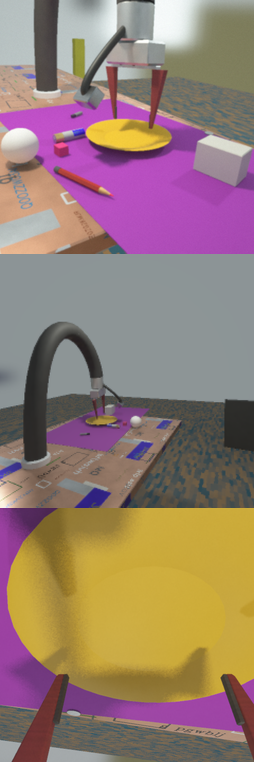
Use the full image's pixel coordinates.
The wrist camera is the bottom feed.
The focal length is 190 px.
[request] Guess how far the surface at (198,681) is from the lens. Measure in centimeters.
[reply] 16.5
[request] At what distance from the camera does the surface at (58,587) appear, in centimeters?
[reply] 10.4
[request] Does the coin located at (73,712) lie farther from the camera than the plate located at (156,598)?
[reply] yes
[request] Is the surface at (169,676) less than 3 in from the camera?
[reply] no
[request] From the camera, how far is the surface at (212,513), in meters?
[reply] 0.071
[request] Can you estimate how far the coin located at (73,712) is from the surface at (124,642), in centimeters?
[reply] 17.8
